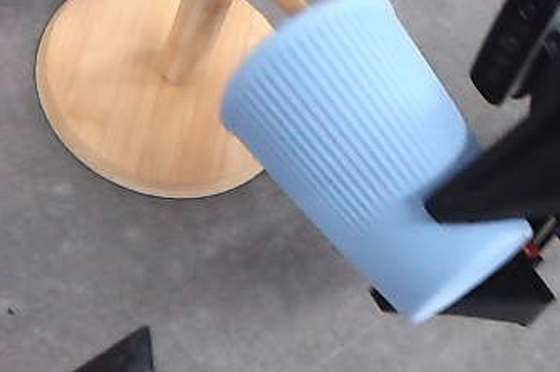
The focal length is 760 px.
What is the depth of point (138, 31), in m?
0.458
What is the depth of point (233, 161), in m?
0.451
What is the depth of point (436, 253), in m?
0.259
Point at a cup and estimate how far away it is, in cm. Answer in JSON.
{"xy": [337, 103], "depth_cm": 25.0}
